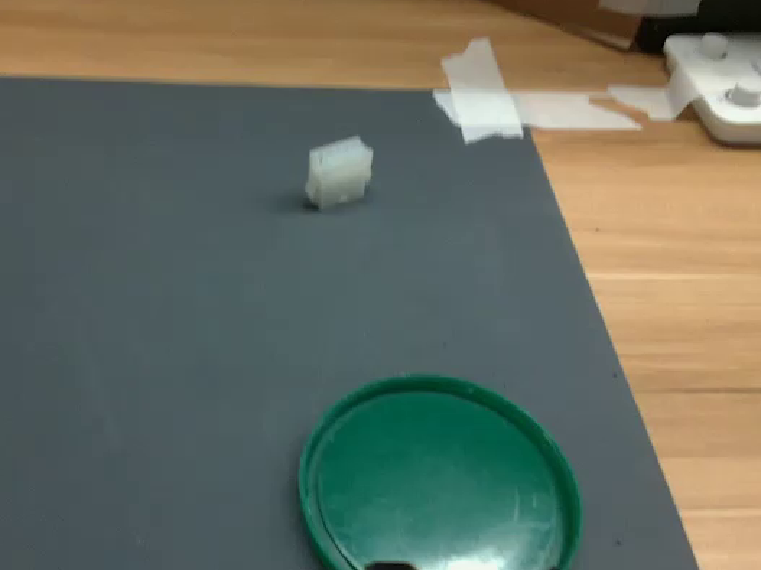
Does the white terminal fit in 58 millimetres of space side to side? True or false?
true
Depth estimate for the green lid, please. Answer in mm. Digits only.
275
